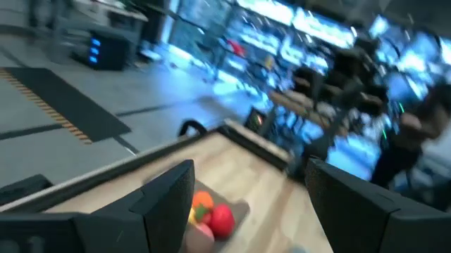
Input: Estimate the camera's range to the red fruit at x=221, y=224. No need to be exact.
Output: 44 centimetres
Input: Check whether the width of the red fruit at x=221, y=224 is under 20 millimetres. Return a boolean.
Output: false
